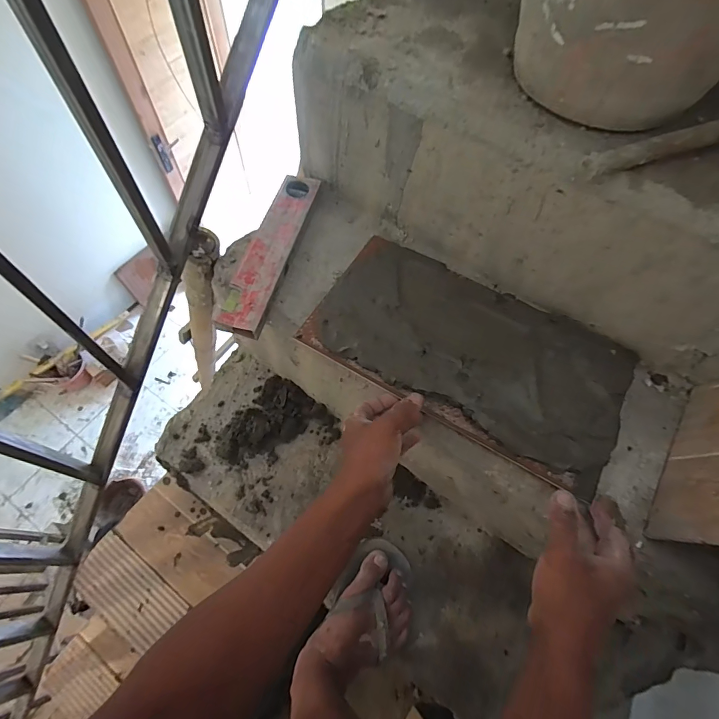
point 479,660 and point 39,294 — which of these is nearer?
point 39,294

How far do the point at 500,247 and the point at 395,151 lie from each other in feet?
0.614

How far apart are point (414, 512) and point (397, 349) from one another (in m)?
0.297

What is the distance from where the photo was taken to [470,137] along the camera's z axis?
444mm

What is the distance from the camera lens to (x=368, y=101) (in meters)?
0.486

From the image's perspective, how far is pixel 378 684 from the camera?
70.6 cm

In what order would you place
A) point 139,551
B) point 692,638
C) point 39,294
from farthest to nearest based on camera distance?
point 139,551 → point 692,638 → point 39,294

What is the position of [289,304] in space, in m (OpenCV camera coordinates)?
(-0.099, -0.078, 0.553)

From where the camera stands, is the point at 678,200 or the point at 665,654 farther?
the point at 665,654

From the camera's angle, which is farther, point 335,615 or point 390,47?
point 335,615

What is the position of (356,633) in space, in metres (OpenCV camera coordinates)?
(-0.004, 0.364, 0.524)

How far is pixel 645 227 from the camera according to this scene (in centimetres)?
40.2

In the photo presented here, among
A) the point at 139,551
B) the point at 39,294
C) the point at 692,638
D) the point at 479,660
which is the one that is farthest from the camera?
the point at 139,551

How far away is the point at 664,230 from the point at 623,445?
0.809 ft

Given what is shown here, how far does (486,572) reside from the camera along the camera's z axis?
2.000ft

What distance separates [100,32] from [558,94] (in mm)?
2658

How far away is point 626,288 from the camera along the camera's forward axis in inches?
18.12

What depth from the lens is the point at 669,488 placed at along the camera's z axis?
433mm

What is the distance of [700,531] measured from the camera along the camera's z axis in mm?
371

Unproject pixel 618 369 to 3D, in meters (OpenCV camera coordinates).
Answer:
(0.325, 0.013, 0.494)

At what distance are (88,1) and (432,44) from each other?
2.408m

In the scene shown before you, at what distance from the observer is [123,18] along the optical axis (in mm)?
2051

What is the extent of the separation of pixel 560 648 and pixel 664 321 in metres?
0.368
